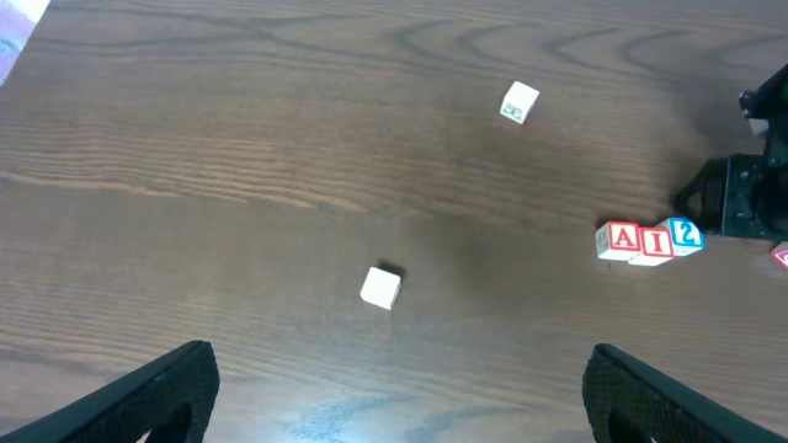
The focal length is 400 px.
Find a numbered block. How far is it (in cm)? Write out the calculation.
Location: (687, 239)
Opposite edges: (673, 218), (693, 253)
Apparent span = sqrt((693 - 673)^2 + (253 - 218)^2) = 40 px
Physical span: about 3.8 cm
Distance = focal length * physical span / apparent span = 400 * 3.8 / 40 = 38.0 cm
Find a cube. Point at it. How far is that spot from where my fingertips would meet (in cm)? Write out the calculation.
Where the fingertips would meet: at (393, 363), depth: about 9.5 cm
Cube: at (619, 244), depth: about 38.7 cm
Forward = object depth - fingertip depth = 38.7 - 9.5 = 29.2 cm
Right of the fingertips: about 21.7 cm
Down from the fingertips: about -1.2 cm
Straight-line distance = sqrt(forward^2 + right^2 + down^2) = sqrt(29.2^2 + 21.7^2 + (-1.2)^2) = 36.4 cm
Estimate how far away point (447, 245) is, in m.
0.426
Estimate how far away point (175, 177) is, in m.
0.470
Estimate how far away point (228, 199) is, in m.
0.456
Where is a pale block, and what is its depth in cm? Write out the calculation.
Location: (382, 283)
Opposite edges: (374, 304), (386, 272)
Apparent span = sqrt((386 - 374)^2 + (304 - 272)^2) = 34 px
Physical span: about 3.3 cm
Distance = focal length * physical span / apparent span = 400 * 3.3 / 34 = 38.8 cm
